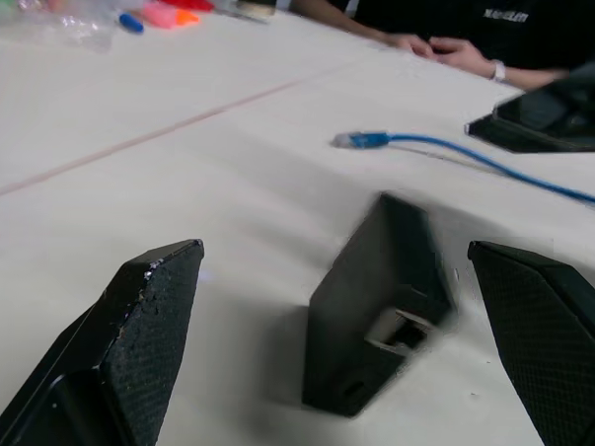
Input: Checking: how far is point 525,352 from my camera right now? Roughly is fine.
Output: 8 cm
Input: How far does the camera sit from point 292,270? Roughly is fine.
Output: 17 cm
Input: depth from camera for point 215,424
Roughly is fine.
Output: 11 cm
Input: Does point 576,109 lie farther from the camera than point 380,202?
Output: yep
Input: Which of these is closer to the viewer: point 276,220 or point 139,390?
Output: point 139,390
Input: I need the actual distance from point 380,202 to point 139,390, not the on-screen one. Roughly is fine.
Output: 8 cm
